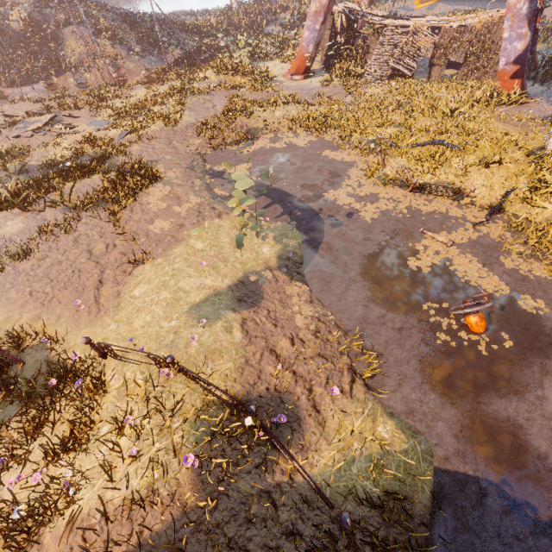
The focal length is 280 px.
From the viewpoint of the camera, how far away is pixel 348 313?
25.4ft

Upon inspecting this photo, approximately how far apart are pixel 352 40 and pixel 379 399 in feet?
87.1

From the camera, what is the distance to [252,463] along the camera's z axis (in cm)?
491

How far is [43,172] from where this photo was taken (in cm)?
1238

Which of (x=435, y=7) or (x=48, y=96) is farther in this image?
(x=435, y=7)

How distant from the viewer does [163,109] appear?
53.8 ft

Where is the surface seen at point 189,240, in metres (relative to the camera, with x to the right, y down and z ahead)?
(-2.96, -1.22, 9.41)

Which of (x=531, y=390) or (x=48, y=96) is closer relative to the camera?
(x=531, y=390)

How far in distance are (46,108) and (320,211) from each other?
23.2 metres

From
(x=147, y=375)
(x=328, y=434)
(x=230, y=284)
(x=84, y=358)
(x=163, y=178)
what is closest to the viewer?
(x=328, y=434)

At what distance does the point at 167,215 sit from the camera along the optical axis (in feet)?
34.3

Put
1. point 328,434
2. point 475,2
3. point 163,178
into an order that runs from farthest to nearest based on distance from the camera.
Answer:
1. point 475,2
2. point 163,178
3. point 328,434

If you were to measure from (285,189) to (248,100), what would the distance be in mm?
10149

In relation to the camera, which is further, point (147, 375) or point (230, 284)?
point (230, 284)

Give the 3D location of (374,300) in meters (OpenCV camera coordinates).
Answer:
(2.86, 0.71, 8.00)

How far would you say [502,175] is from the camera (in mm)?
10453

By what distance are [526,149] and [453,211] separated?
3859 mm

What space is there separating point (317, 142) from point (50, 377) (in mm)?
15291

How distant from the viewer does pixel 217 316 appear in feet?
24.0

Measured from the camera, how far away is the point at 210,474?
183 inches

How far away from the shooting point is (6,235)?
9969 mm

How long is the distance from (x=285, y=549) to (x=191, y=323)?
187 inches

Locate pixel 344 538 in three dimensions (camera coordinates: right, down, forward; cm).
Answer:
(96, 369, 388)
